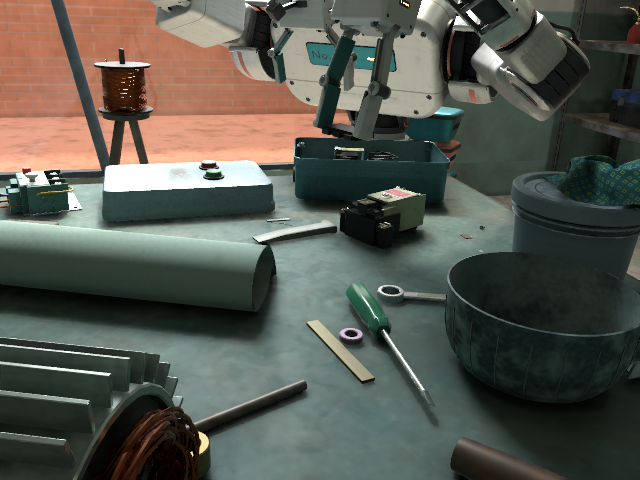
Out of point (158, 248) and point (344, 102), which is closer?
point (158, 248)

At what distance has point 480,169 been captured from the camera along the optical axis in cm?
372.0

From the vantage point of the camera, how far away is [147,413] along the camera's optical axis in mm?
237

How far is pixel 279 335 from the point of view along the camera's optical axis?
0.536 m

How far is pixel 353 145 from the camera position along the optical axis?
102.2 centimetres

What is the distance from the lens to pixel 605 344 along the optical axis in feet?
1.378

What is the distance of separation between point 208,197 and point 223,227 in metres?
0.058

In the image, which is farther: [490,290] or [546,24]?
[546,24]

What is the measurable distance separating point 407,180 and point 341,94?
0.600 meters

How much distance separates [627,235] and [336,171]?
41.5 centimetres

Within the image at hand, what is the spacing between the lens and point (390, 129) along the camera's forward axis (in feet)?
4.919

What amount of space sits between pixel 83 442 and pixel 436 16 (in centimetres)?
119.6

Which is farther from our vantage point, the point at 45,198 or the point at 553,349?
the point at 45,198

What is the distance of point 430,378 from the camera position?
48.3cm

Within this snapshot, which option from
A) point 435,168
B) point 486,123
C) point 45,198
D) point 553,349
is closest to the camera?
point 553,349

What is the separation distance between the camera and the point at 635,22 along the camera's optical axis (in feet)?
10.867

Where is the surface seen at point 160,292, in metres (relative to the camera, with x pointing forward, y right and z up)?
(0.559, -0.147, -0.048)

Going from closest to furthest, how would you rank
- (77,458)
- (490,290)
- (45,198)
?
(77,458) → (490,290) → (45,198)

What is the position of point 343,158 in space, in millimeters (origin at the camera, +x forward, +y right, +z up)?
(941, 36, 126)

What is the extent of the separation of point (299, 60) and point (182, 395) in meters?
1.099

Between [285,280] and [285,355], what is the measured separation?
147mm

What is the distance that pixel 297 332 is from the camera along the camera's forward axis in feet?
1.780

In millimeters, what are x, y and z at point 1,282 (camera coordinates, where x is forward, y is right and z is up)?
(587, -308, -41)
